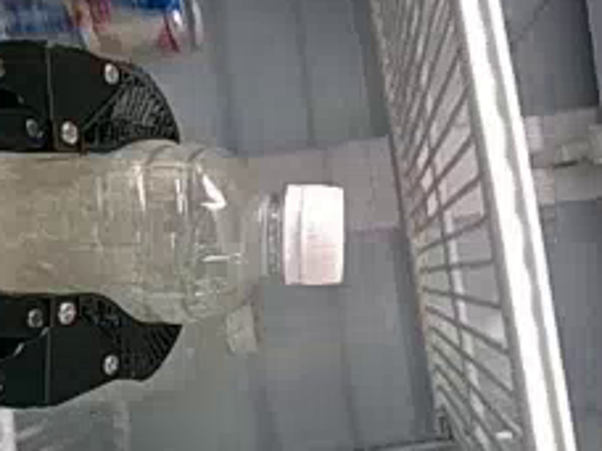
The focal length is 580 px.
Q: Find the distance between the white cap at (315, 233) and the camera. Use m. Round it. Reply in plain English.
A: 0.16 m.
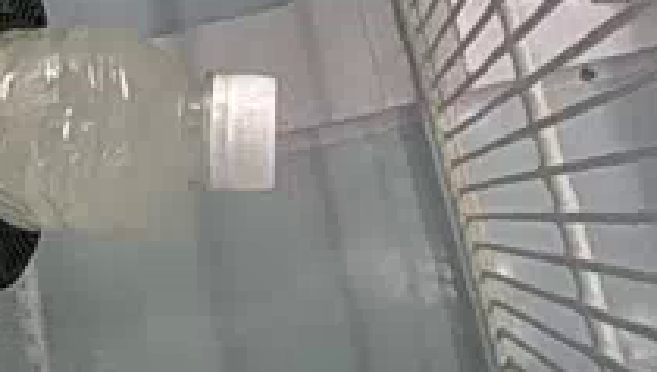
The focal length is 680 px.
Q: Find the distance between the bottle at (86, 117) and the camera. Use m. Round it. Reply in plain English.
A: 0.15 m.
